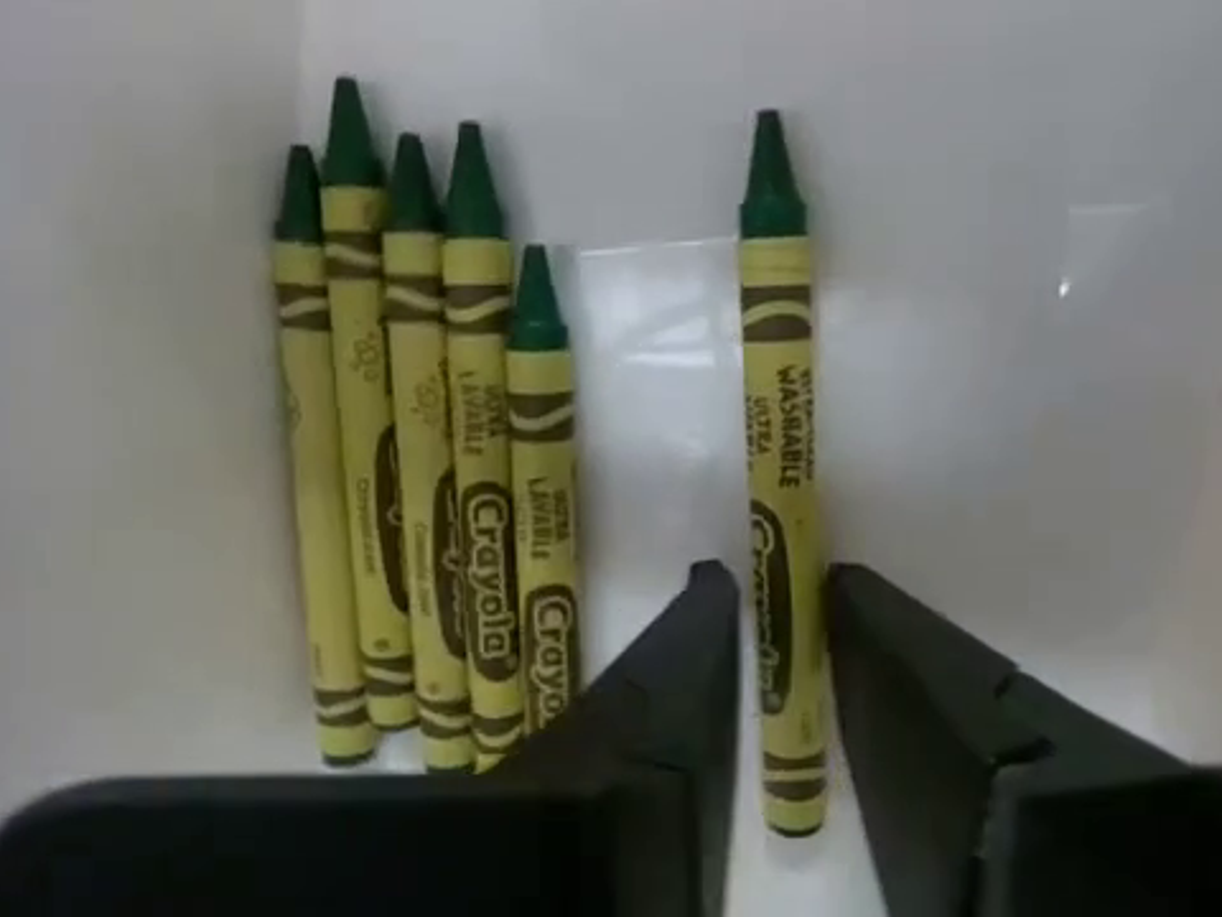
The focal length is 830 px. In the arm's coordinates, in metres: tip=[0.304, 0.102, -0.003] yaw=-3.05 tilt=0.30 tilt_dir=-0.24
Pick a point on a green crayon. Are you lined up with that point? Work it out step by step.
Green crayon: pixel (777, 383)
Going straight down, the gripper lands at: (798, 598)
Gap right in the picture ≈ -0.002 m
Gap up in the picture ≈ 0.029 m
Picture right, in the arm's axes = (cos(yaw), sin(yaw)) = (cos(-3.05), sin(-3.05)) = (-0.996, -0.091)
Picture up, in the arm's axes = (-sin(yaw), cos(yaw)) = (0.091, -0.996)
Move = gap right · picture right + gap up · picture up = -0.002 · (-0.996, -0.091) + 0.029 · (0.091, -0.996) = (0.005, -0.029) m
Target = tip + move = (0.304, 0.102) + (0.005, -0.029) = (0.309, 0.073) m
Distance to move = √(0.005² + (-0.029)²) = 0.029 m
Lined up (within 0.02 m)? 0.029 ≥ 0.02, so no
